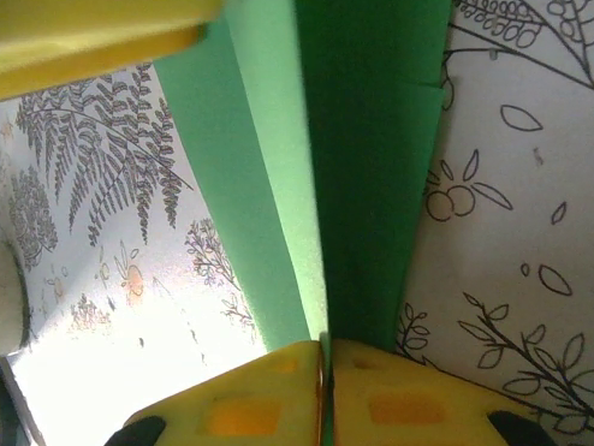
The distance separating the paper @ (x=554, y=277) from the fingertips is 47 mm.
